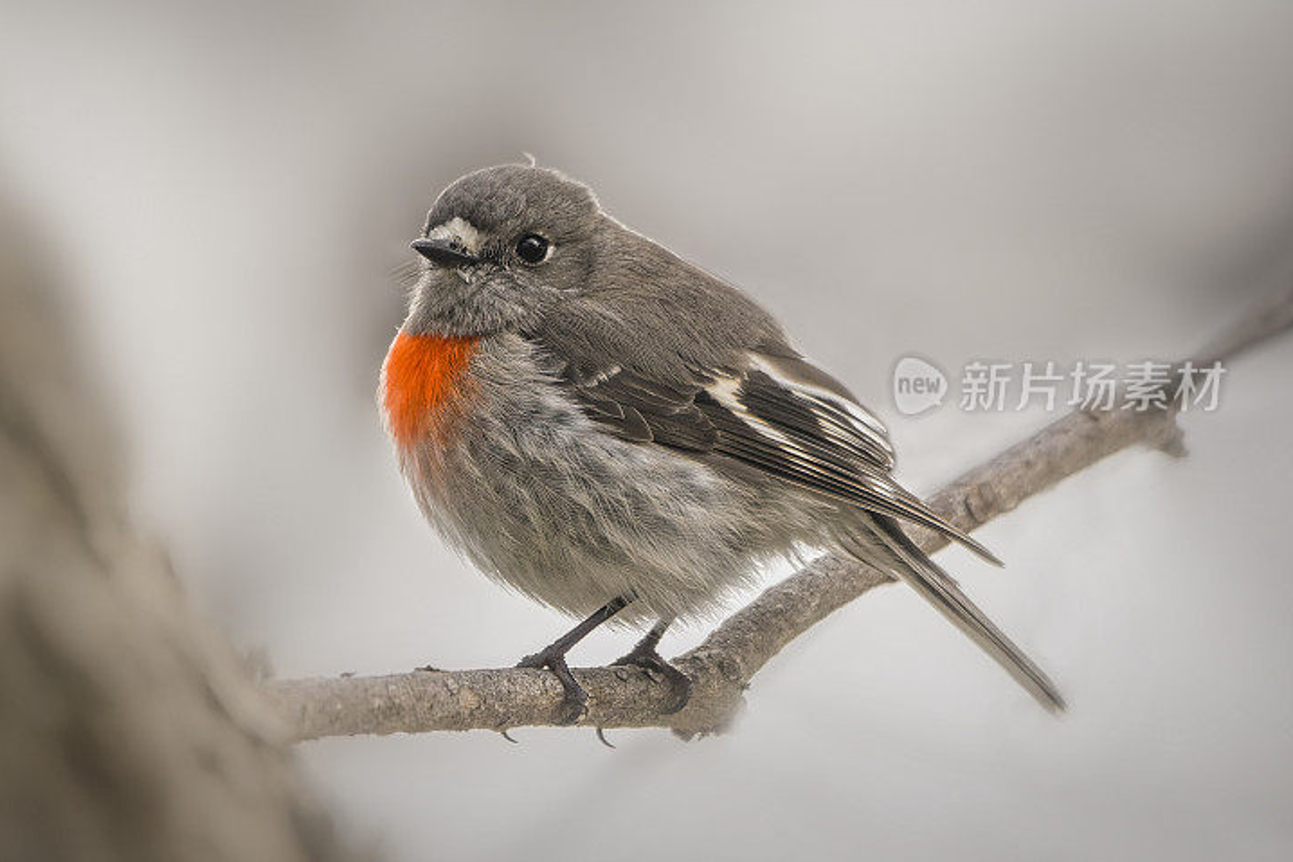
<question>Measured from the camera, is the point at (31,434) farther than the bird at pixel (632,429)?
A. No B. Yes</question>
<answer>A. No</answer>
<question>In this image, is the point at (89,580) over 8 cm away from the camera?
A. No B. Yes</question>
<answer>B. Yes</answer>
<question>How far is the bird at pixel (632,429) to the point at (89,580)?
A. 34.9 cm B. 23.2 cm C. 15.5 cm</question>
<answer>C. 15.5 cm</answer>
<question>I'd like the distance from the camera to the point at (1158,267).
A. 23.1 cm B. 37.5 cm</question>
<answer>B. 37.5 cm</answer>
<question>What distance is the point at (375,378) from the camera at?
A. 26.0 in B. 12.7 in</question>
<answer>B. 12.7 in</answer>
